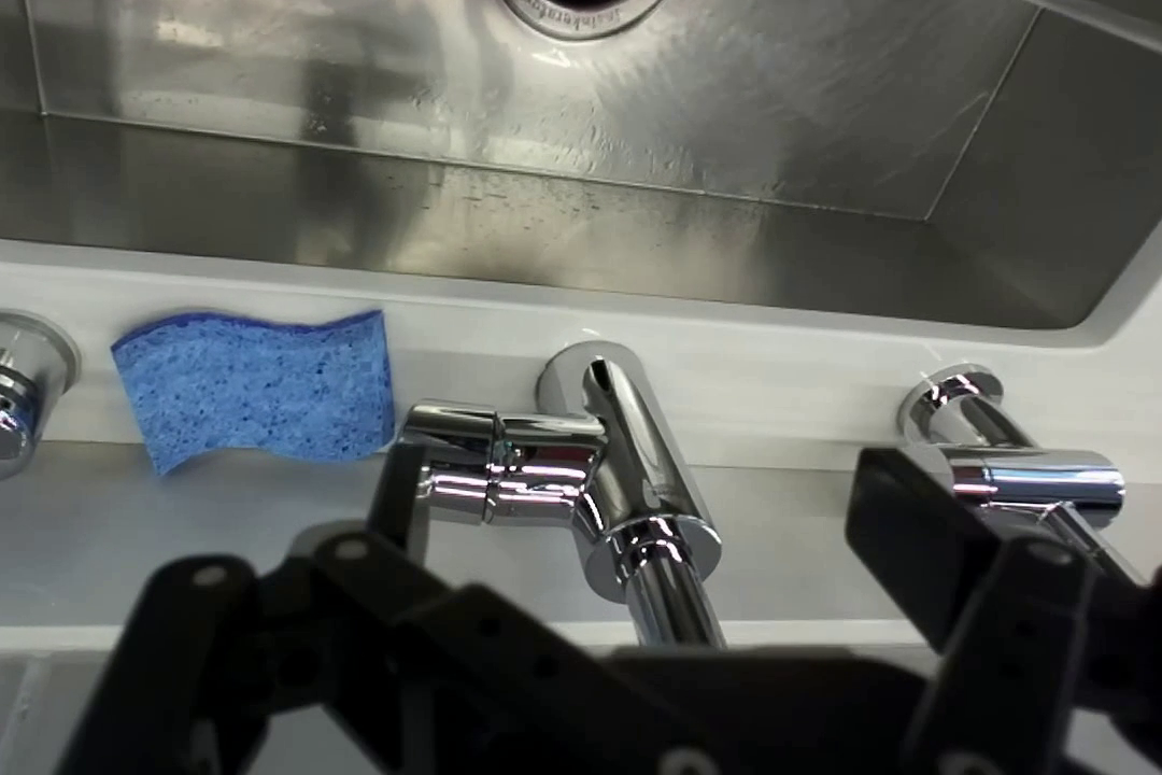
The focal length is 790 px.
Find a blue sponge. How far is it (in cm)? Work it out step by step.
Position in the image: (236, 380)
Edge pixels: (128, 397), (389, 377)
Apparent size = √((389 - 128)² + (397 - 377)²) = 262 px
True size ≈ 10.6 cm
Distance from the camera = focal length × true size / apparent size = 790 × 10.6 / 262 = 32.0 cm
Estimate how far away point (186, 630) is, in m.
0.096
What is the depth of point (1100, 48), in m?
0.437
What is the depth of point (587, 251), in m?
0.418
